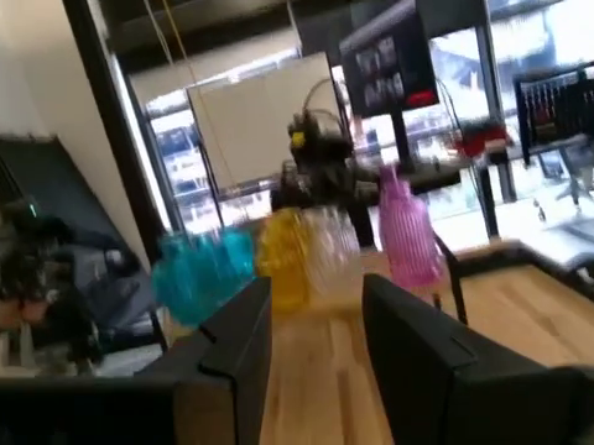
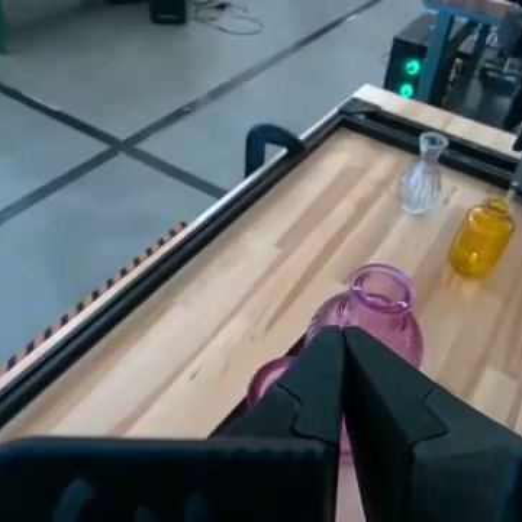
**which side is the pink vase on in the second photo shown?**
Right.

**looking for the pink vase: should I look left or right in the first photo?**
Right.

